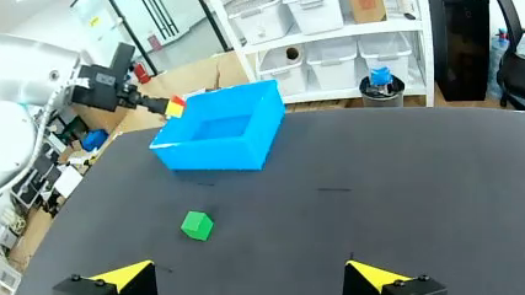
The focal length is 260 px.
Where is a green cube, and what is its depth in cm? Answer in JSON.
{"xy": [198, 224], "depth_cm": 35.0}
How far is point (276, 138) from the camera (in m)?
0.457
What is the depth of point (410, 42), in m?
1.293
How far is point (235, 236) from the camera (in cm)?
34.8
